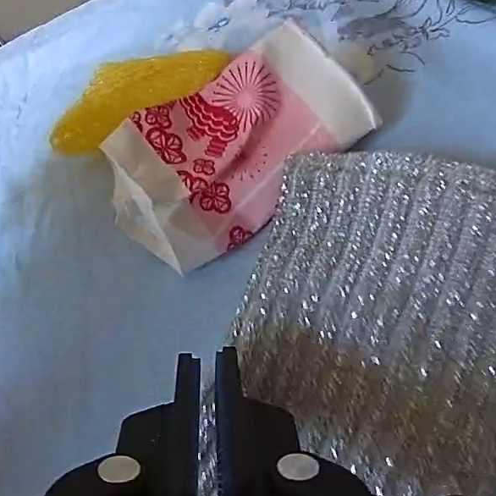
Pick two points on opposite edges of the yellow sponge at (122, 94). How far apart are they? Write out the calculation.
True size ≈ 7.8 cm
Opposite edges: (50, 140), (194, 50)
Size in the image = sqrt((194 - 50)^2 + (140 - 50)^2) = 170 px
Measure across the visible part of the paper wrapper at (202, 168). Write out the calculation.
True size ≈ 9.2 cm
Opposite edges: (123, 230), (338, 63)
Size in the image = sqrt((338 - 123)^2 + (230 - 63)^2) = 272 px
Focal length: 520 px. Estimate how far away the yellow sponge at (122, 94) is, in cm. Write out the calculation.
Depth = focal length * true size / size in the image = 520 * 7.8 / 170 = 23.9 cm
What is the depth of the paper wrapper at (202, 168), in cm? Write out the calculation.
Depth = focal length * true size / size in the image = 520 * 9.2 / 272 = 17.6 cm
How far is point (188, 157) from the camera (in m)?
0.164
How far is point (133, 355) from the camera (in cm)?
16.7
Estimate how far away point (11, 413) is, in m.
0.177
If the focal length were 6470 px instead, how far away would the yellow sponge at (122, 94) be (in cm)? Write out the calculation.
Depth = focal length * true size / size in the image = 6470 * 7.8 / 170 = 296.9 cm
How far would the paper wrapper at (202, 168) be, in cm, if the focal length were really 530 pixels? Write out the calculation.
Depth = focal length * true size / size in the image = 530 * 9.2 / 272 = 17.9 cm
